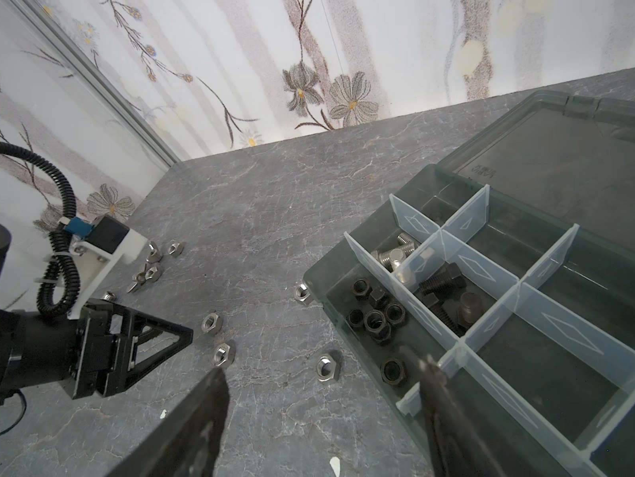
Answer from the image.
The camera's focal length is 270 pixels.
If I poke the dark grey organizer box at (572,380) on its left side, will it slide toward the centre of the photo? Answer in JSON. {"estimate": "no"}
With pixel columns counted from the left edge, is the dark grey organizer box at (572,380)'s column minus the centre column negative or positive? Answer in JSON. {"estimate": "positive"}
